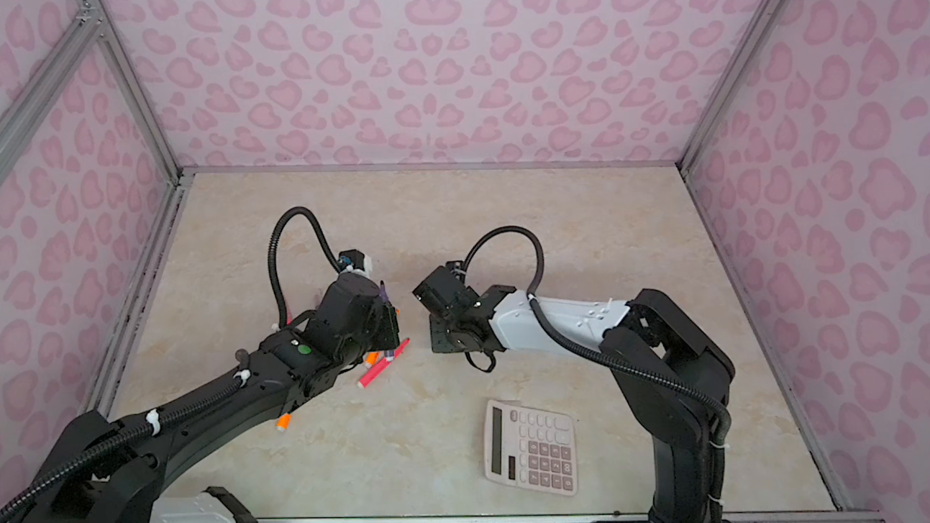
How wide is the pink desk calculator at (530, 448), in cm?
14.7
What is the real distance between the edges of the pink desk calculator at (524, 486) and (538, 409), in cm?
11.6
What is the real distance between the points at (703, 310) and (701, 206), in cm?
31.5
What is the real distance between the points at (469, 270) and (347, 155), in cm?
49.6
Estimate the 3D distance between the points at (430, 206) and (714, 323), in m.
0.58
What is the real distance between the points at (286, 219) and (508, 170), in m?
0.70
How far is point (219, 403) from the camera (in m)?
0.51
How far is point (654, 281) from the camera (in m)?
1.04
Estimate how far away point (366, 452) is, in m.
0.84
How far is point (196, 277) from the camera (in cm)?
105.6
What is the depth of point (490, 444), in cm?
81.0
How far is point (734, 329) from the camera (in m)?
0.98
